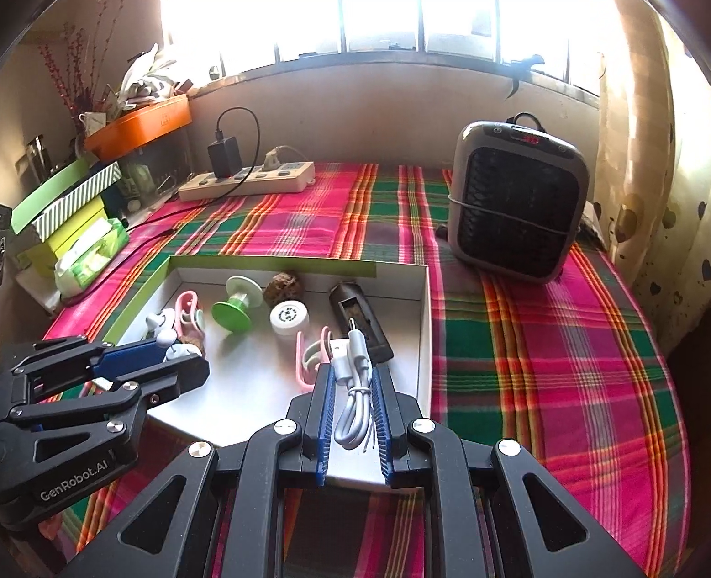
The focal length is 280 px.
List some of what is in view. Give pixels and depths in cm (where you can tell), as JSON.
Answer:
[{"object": "grey heater", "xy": [516, 201], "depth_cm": 18.5}, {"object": "coiled white USB cable", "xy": [352, 383]}, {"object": "tissue pack", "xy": [92, 256]}]

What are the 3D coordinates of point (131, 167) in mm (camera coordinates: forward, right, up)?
(405, -464, 261)

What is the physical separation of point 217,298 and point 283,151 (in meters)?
0.327

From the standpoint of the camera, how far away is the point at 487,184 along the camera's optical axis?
0.629ft

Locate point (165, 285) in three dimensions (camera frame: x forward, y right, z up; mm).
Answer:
(228, -184, 5)

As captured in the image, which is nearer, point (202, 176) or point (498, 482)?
point (498, 482)

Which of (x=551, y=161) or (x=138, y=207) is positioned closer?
(x=551, y=161)

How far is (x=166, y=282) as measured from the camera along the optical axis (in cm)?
23.0

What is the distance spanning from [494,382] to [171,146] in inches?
27.81

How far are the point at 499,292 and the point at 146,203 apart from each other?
0.651 meters

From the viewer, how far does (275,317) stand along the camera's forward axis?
18.9 centimetres

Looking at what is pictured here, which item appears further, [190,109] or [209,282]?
[190,109]

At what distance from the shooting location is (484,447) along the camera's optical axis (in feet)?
0.228

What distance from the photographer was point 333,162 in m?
0.516

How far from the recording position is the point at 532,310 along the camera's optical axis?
206 mm

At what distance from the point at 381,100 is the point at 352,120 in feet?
0.221

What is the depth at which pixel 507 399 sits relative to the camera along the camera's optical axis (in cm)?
15.3

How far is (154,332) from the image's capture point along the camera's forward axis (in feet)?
0.583
